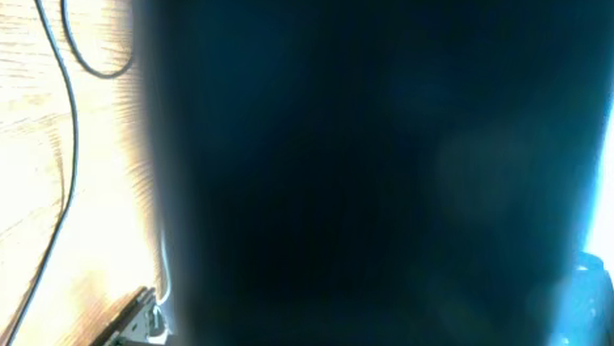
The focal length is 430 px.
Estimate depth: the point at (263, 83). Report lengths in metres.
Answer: Roughly 0.069 m from the viewpoint.
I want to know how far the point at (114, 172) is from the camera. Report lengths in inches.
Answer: Roughly 22.5 in.
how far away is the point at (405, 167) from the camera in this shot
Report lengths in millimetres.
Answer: Maybe 72 mm.
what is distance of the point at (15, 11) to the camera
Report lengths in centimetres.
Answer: Its depth is about 38.4 cm.
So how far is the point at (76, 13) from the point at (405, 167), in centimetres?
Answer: 50.6 cm
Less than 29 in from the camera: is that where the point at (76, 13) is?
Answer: Yes.
